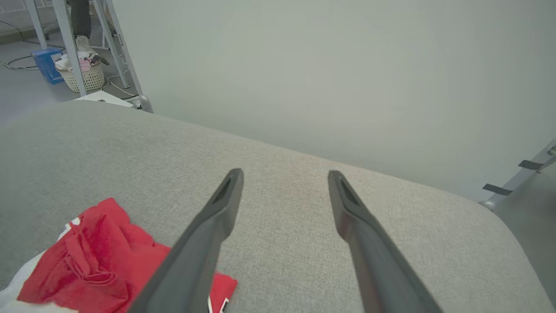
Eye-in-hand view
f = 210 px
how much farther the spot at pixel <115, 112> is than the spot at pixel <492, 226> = 16.0 cm.
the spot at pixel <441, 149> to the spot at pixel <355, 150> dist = 20.0 cm.
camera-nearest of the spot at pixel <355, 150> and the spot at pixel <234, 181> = The spot at pixel <234, 181>.
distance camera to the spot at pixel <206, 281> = 6.5 cm.
